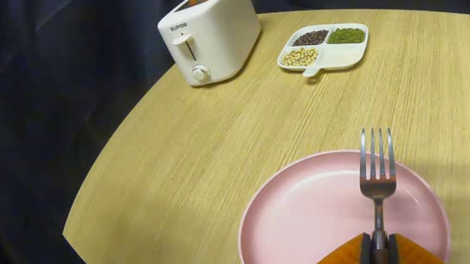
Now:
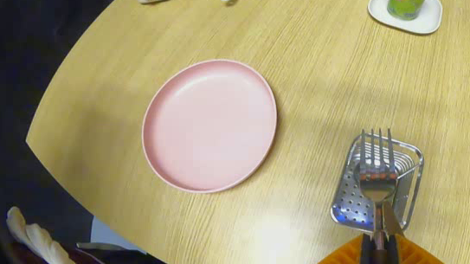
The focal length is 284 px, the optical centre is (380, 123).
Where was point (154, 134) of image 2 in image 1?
[258, 255]
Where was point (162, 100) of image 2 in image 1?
[262, 209]
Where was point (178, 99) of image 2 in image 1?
[286, 206]
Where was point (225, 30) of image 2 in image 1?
[320, 112]
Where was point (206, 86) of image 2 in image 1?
[322, 184]
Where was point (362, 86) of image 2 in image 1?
out of view
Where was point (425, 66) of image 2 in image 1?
out of view
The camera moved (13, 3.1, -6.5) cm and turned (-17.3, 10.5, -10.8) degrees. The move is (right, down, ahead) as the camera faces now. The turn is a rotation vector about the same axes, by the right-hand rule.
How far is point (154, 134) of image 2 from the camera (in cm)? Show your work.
In image 1: (258, 255)
Lens distortion: too large to triangulate
Estimated depth ≈ 30.2 cm
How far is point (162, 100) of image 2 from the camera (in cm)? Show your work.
In image 1: (262, 209)
Lens distortion: too large to triangulate
Estimated depth ≈ 31.7 cm
